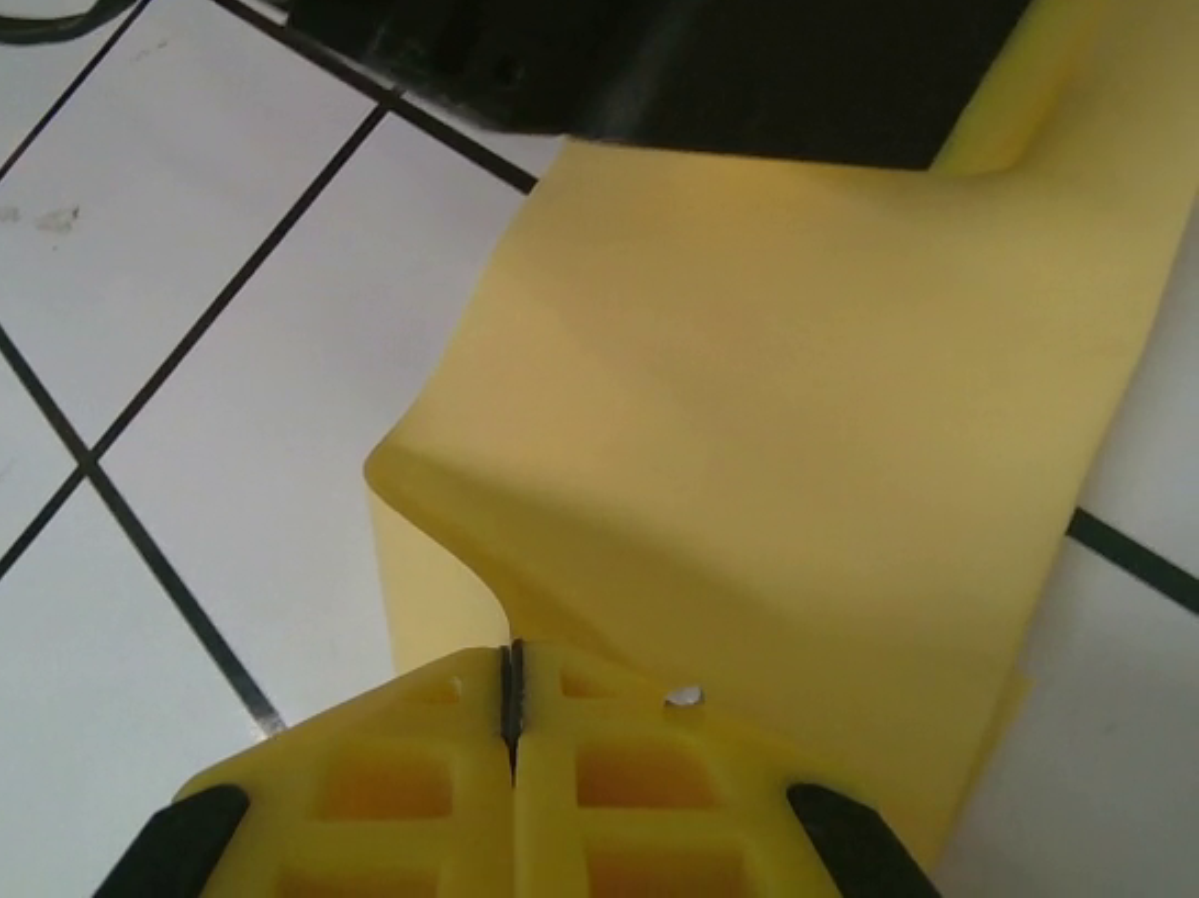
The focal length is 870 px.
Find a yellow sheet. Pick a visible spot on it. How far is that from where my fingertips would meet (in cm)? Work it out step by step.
Where the fingertips would meet: pixel (514, 700), depth: about 9.3 cm
Yellow sheet: pixel (756, 424), depth: about 12.7 cm
Ahead = object depth - fingertip depth = 12.7 - 9.3 = 3.4 cm
Right of the fingertips: about 3.6 cm
Down from the fingertips: about -2.8 cm
Total distance = sqrt(ahead^2 + right^2 + down^2) = sqrt(3.4^2 + 3.6^2 + (-2.8)^2) = 5.7 cm
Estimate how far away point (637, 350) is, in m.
0.139
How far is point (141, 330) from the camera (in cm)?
19.0
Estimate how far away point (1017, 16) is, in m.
0.082
